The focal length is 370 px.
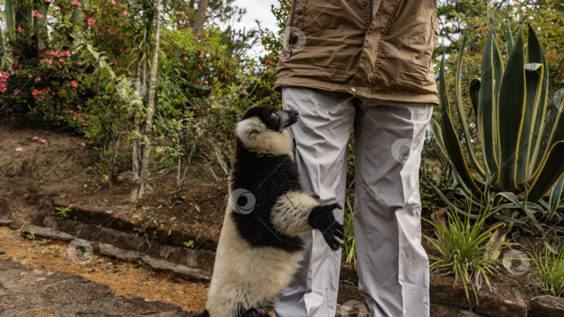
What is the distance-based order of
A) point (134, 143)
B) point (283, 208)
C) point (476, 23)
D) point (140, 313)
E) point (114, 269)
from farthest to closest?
1. point (476, 23)
2. point (134, 143)
3. point (114, 269)
4. point (140, 313)
5. point (283, 208)

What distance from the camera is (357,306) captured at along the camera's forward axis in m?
2.69

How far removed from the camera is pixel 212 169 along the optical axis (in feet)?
13.6

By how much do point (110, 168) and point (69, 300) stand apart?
2288 millimetres

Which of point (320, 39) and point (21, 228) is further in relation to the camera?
point (21, 228)

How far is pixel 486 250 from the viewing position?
9.81 ft

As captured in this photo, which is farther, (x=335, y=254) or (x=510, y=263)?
(x=510, y=263)

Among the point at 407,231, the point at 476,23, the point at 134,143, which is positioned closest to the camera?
the point at 407,231

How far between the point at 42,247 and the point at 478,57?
5.37m

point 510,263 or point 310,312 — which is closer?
point 310,312

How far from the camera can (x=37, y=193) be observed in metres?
4.61

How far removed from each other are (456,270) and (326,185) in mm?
1546

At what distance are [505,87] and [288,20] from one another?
7.15ft

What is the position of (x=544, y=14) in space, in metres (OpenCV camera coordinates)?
(3.25, -1.78, 4.61)

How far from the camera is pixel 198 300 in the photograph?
2975mm

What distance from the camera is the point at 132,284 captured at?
10.3 ft

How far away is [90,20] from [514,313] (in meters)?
5.47

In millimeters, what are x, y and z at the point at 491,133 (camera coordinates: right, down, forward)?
(1884, -229, 3357)

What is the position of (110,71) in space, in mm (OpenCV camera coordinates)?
(-1639, -834, 3561)

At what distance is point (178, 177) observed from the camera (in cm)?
400

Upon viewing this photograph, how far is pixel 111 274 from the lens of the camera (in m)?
3.28

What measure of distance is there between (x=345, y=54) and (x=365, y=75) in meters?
0.15

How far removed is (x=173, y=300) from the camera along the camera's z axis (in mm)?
2926
